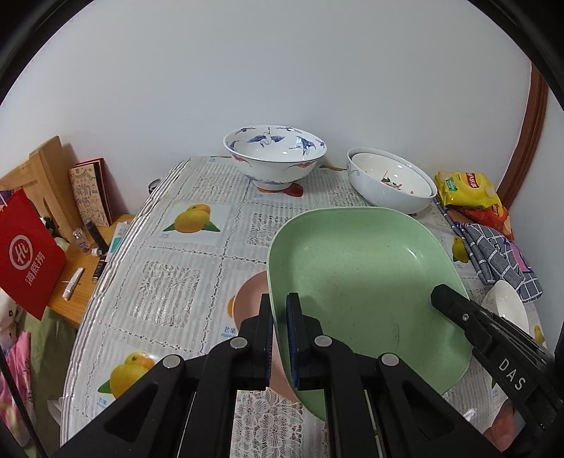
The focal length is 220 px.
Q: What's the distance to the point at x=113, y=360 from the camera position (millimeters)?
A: 155 millimetres.
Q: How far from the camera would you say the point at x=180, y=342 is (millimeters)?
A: 188 millimetres.
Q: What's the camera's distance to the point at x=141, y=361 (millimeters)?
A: 165 millimetres.
